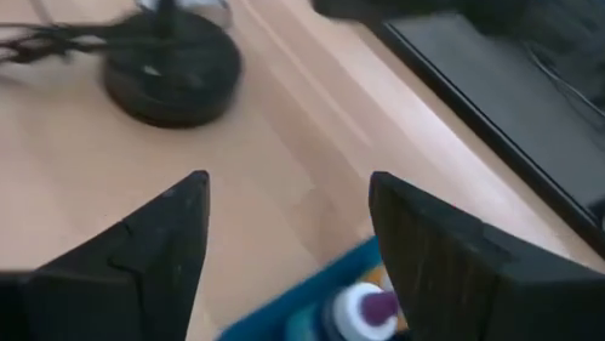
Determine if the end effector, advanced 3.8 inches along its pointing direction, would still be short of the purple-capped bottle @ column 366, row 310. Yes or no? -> No
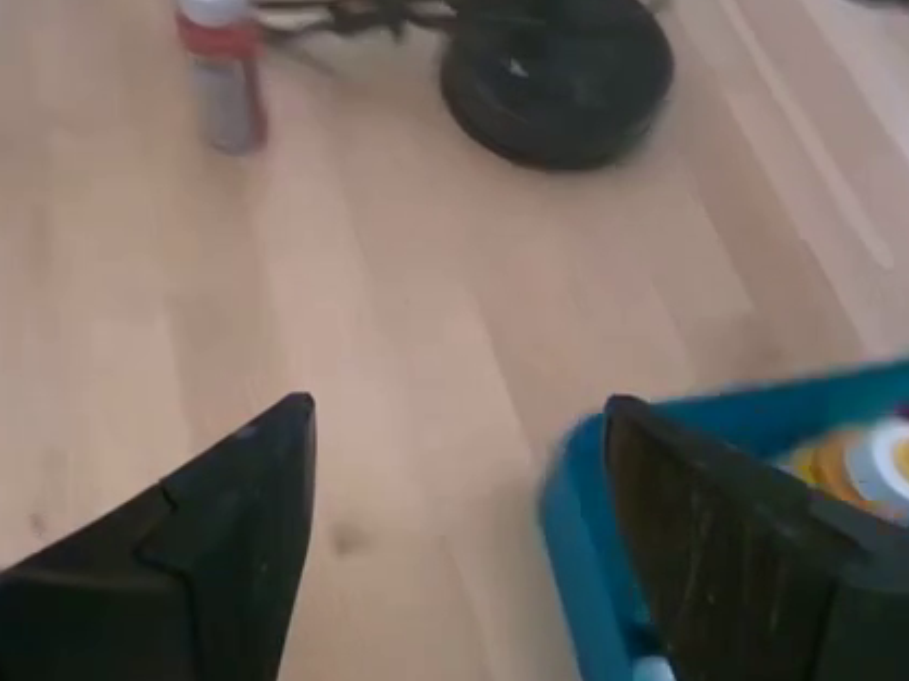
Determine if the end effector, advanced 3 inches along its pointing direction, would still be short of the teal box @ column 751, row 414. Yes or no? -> Yes
